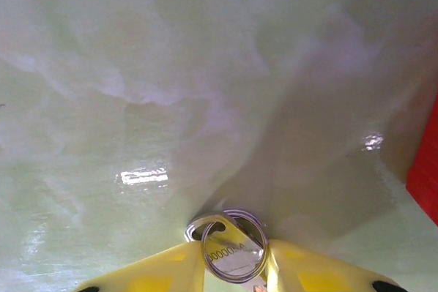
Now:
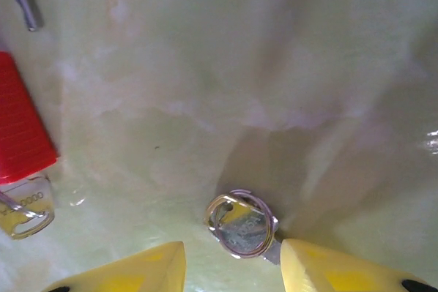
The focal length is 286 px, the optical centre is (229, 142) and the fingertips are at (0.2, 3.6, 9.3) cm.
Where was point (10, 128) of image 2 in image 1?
out of view
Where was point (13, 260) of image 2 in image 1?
out of view
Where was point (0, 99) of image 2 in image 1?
out of view
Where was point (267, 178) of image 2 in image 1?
[122, 151]
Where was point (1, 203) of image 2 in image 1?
out of view
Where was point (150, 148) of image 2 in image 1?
out of view
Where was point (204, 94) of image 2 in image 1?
[59, 53]
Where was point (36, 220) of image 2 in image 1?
out of view
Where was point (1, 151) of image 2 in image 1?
out of view
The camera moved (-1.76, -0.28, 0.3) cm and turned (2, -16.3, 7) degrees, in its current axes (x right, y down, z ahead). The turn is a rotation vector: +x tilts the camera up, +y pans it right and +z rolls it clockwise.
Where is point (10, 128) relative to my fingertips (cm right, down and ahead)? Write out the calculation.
Match in image 1: out of view, so can't triangulate
Depth ≈ 10.1 cm
Right of the camera = (x - centre x) · depth / focal length = (10 - 229) · 10.1 / 286 = -7.7 cm
Down from the camera = (y - centre y) · depth / focal length = (128 - 142) · 10.1 / 286 = -0.5 cm
Offset = (right, down, depth) - fingertips = (-7.7, -0.5, 10.1) - (0.2, 3.6, 9.3) = (-7.9, -4.1, 0.8) cm
Would the fingertips close on that exact spot? no
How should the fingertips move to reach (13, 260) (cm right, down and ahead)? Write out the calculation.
Match in image 1: out of view, so can't triangulate
Depth ≈ 16.6 cm
Right of the camera ≈ -12.7 cm
Down from the camera ≈ 7.0 cm
Offset = (right, down, depth) - fingertips = (-12.7, 7.0, 16.6) - (0.2, 3.6, 9.3) = (-12.9, 3.4, 7.3) cm
Would the fingertips close on that exact spot? no
